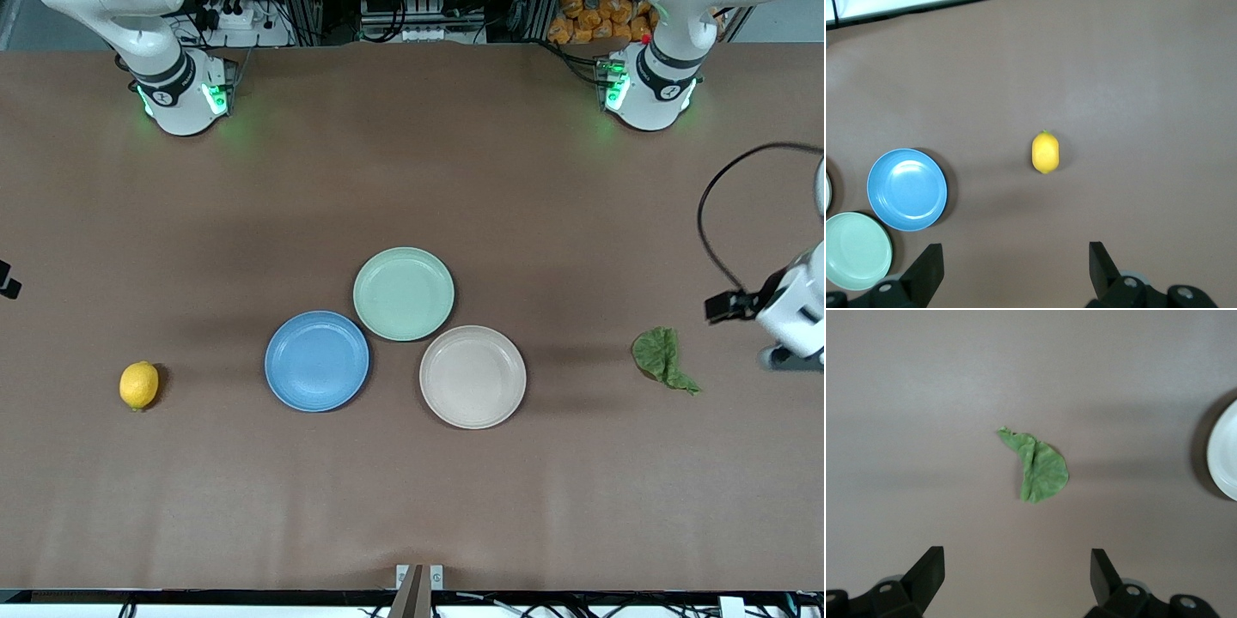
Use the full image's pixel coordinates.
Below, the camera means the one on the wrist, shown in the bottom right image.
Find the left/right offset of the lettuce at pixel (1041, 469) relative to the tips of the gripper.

It comes to 2.2 cm right.

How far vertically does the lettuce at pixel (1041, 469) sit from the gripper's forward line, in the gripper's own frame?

Around 3.3 cm up, I think.

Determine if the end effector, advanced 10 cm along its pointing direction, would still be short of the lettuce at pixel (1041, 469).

yes

